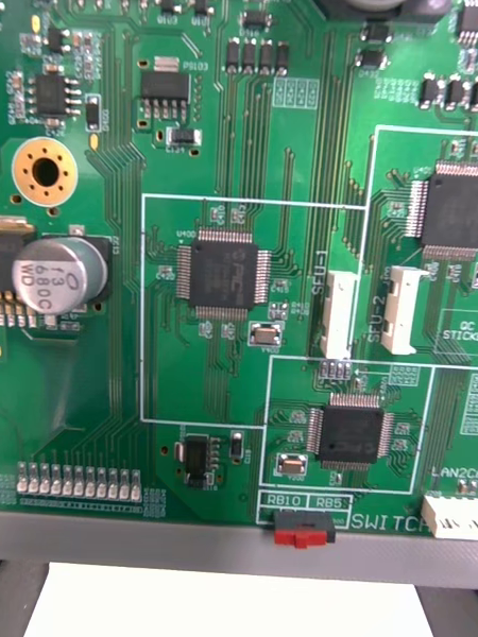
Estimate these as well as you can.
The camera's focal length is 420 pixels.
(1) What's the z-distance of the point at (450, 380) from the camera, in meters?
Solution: 0.07
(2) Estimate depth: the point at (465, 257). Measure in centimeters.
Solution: 6
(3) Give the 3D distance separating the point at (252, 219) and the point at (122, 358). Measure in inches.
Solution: 1
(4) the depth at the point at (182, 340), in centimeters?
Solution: 7
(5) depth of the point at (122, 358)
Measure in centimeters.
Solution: 7
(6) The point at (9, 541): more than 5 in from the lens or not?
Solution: no
